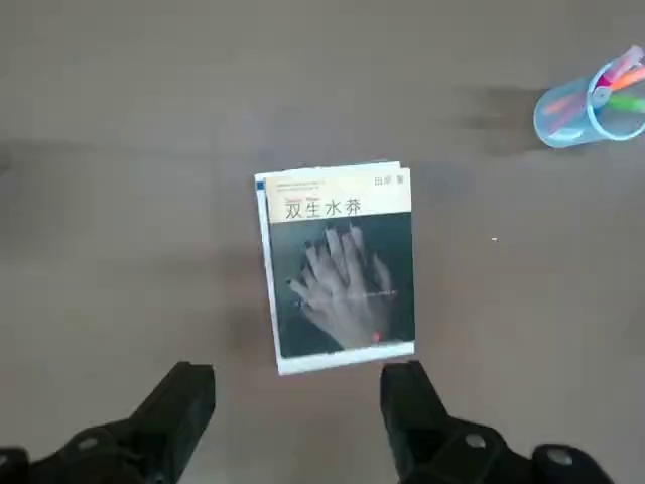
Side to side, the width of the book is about 17.3 centimetres.
